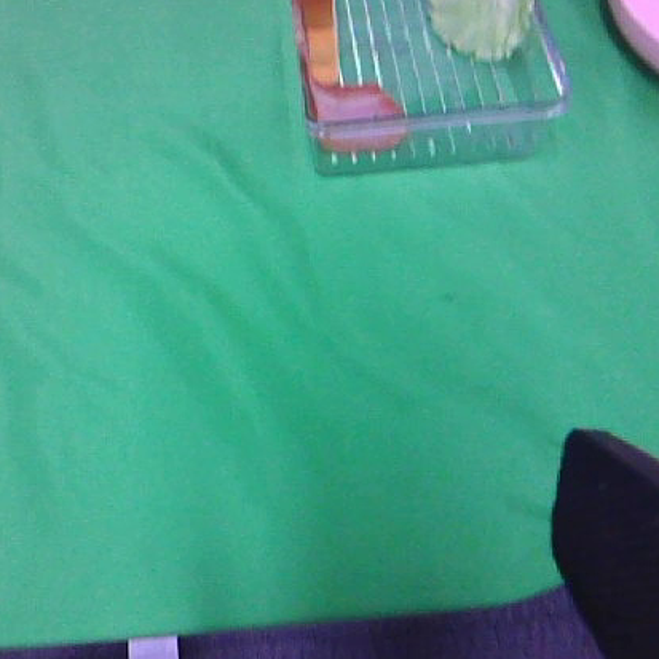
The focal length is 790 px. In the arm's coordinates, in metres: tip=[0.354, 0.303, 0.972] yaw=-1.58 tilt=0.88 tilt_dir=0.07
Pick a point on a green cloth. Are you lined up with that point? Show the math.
Green cloth: at (206, 385)
Where the gripper would land if it went straight down: (274, 642)
Gap right in the image ≈ -0.031 m
Gap up in the image ≈ 0.113 m
Image right, in the arm's axes = (cos(yaw), sin(yaw)) = (cos(-1.58), sin(-1.58)) = (-0.009, -1.000)
Image up, in the arm's axes = (-sin(yaw), cos(yaw)) = (1.000, -0.009)
Move = gap right × image right + gap up × image up = -0.031 × (-0.009, -1.000) + 0.113 × (1.000, -0.009) = (0.113, 0.030) m
New position = tip + move = (0.354, 0.303) + (0.113, 0.030) = (0.467, 0.333) m
Distance to move = √(0.113² + 0.030²) = 0.117 m
Lined up (within 0.02 m)? 0.117 ≥ 0.02, so no
